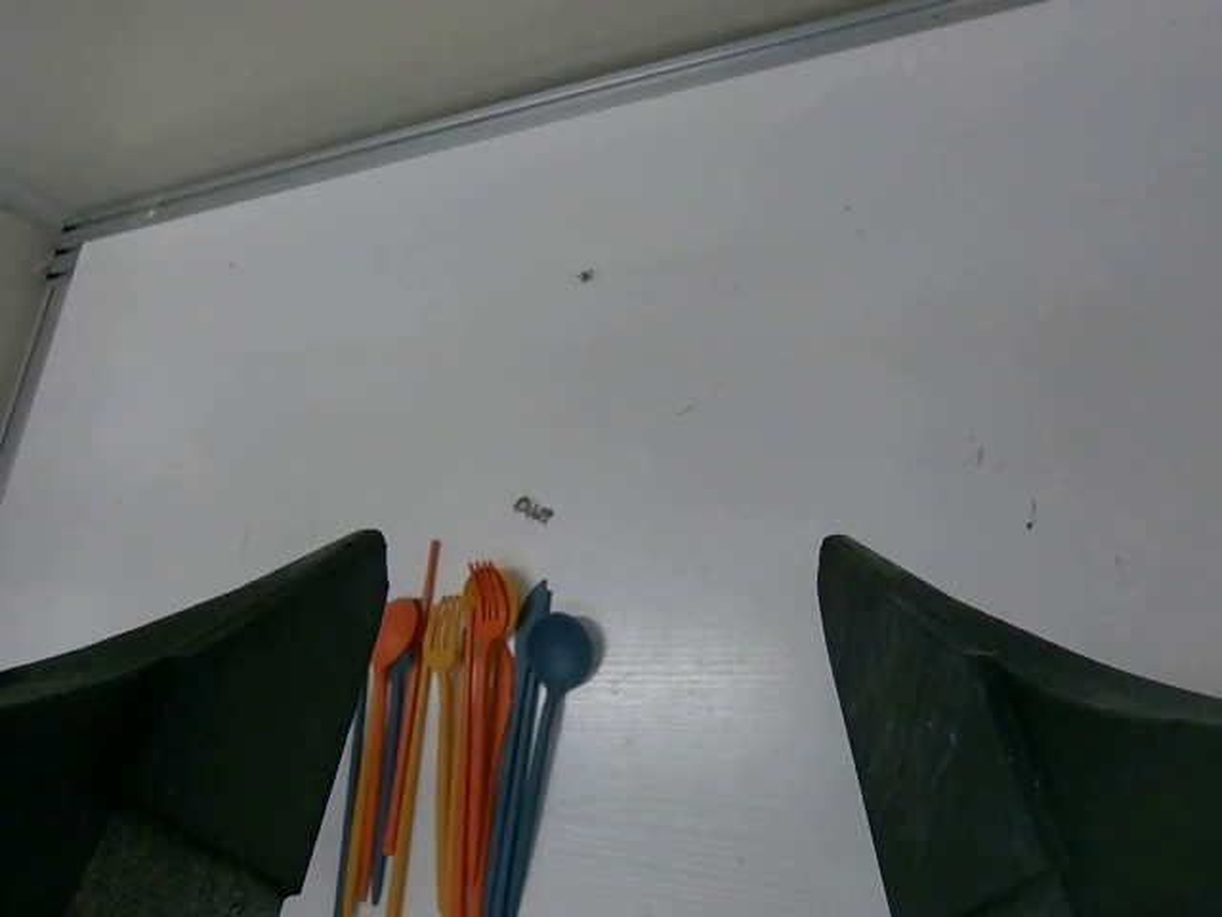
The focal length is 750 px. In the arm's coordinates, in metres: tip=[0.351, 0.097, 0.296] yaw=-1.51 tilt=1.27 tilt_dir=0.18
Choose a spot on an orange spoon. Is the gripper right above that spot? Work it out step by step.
Orange spoon: pixel (401, 619)
Spot straight below the gripper: (814, 673)
Offset right in the picture ≈ -0.250 m
Offset up in the picture ≈ 0.038 m
Picture right, in the arm's axes = (cos(yaw), sin(yaw)) = (cos(-1.51), sin(-1.51)) = (0.061, -0.998)
Picture up, in the arm's axes = (-sin(yaw), cos(yaw)) = (0.998, 0.061)
Move = offset right · picture right + offset up · picture up = -0.250 · (0.061, -0.998) + 0.038 · (0.998, 0.061) = (0.023, 0.252) m
Goal = tip + move = (0.351, 0.097) + (0.023, 0.252) = (0.374, 0.349) m
Length of the move = √(0.023² + 0.252²) = 0.253 m
Lined up (within 0.02 m)? 0.253 ≥ 0.02, so no
